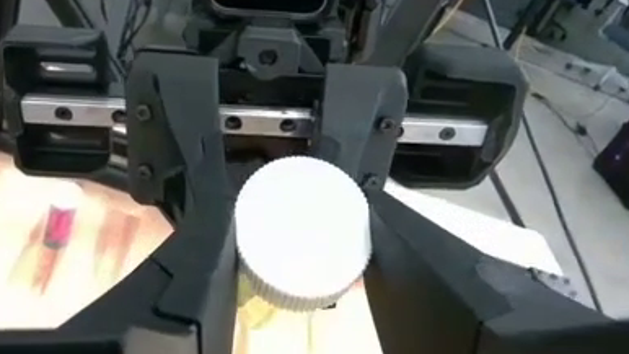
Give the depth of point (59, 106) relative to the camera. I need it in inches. Approximately 6.8 in.
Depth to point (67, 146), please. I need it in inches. Roughly 7.6 in.
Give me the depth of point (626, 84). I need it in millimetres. Around 4367 mm.
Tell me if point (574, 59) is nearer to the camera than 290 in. Yep
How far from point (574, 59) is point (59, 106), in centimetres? I get 485.5 cm.
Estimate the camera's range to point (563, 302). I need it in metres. 0.068 m from the camera.
